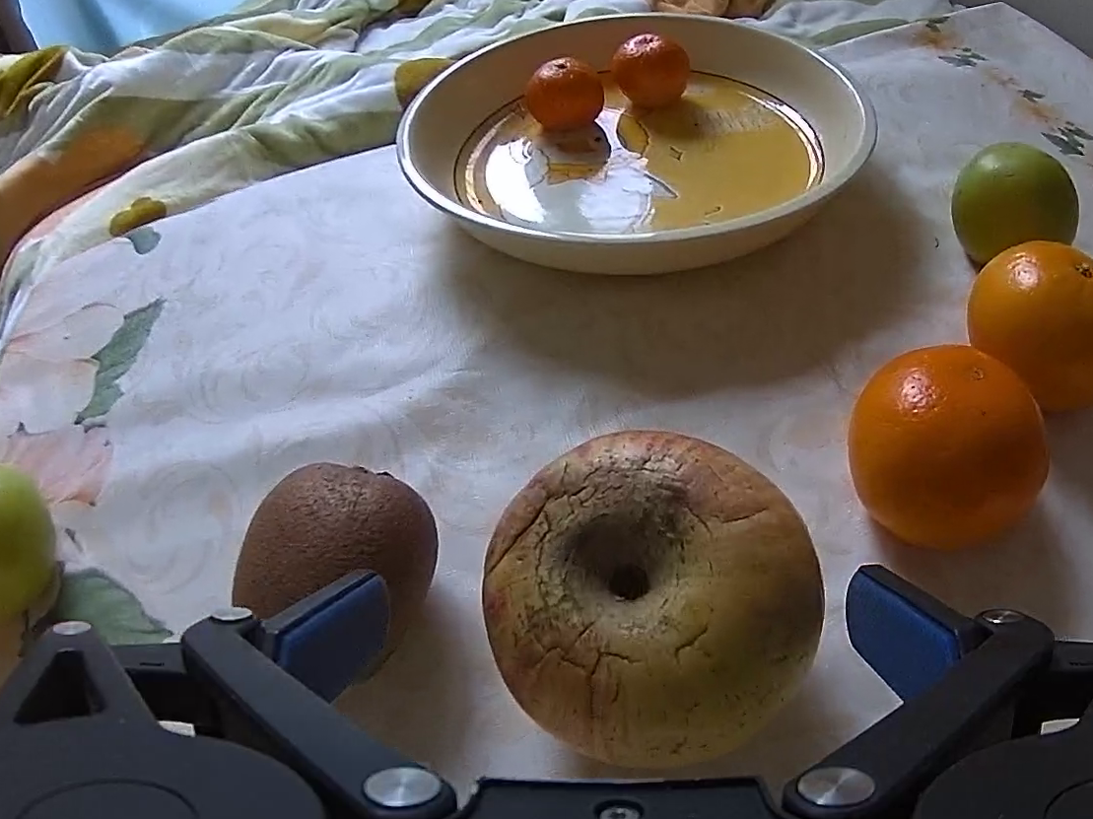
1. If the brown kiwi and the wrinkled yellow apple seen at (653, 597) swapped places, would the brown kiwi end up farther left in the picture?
no
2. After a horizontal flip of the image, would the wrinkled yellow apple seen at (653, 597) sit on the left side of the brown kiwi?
yes
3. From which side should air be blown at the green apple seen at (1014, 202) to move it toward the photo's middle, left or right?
right
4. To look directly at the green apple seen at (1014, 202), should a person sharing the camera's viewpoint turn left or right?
right
